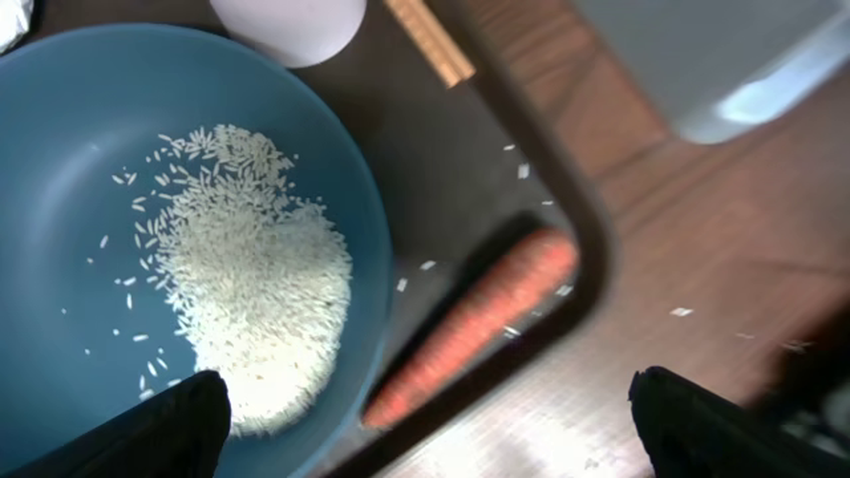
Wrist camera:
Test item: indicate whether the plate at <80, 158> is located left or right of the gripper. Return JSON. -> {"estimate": "left"}
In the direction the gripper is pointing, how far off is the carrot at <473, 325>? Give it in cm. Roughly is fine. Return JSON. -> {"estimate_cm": 9}
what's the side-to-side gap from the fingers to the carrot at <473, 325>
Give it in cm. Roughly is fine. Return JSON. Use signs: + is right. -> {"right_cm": 2}
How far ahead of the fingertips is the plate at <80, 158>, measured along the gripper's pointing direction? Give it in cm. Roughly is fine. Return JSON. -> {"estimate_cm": 13}
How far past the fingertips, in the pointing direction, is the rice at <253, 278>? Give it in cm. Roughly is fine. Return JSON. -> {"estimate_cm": 11}
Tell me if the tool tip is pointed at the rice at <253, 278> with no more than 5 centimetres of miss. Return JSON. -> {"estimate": false}
